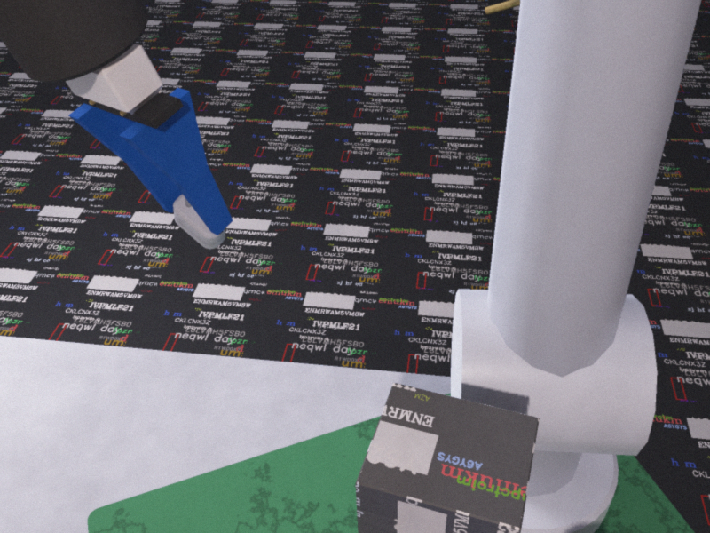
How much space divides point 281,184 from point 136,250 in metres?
0.474

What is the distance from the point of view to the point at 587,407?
16.43 inches

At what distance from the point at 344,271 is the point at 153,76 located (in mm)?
1396

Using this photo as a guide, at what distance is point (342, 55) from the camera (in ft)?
9.015

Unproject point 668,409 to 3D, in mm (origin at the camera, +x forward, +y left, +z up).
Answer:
(1408, -643, -292)

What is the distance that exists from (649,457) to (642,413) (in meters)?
1.028

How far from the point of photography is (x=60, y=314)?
167.2cm

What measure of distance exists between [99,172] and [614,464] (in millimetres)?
1958

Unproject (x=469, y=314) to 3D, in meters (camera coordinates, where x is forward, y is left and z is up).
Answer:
(0.439, -0.073, -0.031)

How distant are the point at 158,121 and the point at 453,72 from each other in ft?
7.812

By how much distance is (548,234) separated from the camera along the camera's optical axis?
1.206 feet

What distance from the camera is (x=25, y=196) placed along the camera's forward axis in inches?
81.04

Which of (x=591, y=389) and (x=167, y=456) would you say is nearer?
(x=591, y=389)

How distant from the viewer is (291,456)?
572 mm

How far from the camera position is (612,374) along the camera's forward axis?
41.5 centimetres

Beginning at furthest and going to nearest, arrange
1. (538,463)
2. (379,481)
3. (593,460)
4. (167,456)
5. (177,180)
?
(167,456)
(593,460)
(538,463)
(177,180)
(379,481)

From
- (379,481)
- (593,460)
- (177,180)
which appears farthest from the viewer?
(593,460)

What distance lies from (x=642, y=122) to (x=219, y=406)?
0.432 meters

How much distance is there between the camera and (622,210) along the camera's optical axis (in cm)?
35.5

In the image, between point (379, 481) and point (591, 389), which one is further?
point (591, 389)

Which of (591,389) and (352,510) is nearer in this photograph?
(591,389)

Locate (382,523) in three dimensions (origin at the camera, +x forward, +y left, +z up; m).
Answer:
(0.335, -0.014, -0.125)

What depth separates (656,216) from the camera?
1.895 metres
